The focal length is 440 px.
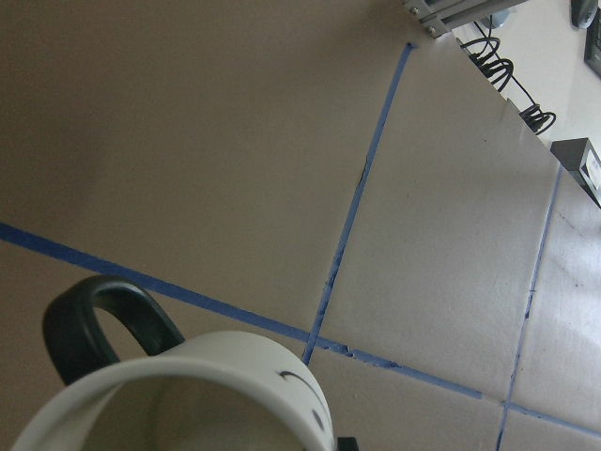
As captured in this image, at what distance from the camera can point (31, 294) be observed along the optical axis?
0.942 feet

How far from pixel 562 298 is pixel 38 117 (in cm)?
77.7

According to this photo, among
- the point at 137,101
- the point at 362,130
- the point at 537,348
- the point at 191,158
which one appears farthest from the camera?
the point at 537,348

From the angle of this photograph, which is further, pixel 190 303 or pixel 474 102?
pixel 474 102

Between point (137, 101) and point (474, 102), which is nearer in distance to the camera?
point (137, 101)

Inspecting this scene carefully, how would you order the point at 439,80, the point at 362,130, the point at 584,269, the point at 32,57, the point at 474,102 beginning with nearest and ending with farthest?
1. the point at 32,57
2. the point at 362,130
3. the point at 439,80
4. the point at 474,102
5. the point at 584,269

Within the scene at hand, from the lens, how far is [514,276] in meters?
0.636

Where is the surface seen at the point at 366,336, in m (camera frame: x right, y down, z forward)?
(0.071, 0.117, 0.467)

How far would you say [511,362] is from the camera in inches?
25.12

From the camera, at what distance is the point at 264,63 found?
38.4 centimetres

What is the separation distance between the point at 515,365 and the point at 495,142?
32.7 centimetres

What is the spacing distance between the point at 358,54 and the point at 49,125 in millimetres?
297

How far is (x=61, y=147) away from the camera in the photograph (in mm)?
295

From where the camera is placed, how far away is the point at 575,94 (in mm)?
951

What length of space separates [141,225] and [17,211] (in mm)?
79

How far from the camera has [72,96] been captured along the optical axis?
0.977 ft

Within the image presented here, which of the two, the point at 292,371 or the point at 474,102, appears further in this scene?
the point at 474,102

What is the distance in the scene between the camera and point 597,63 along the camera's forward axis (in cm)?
102.2

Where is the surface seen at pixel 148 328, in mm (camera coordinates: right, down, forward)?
(-52, 35, 150)

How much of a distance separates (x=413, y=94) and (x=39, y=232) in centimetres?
40.0

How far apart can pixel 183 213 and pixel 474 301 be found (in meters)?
0.415

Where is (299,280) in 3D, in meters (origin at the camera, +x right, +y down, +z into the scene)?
(-0.001, 0.050, 0.413)

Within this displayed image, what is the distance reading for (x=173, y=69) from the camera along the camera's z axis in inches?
13.29
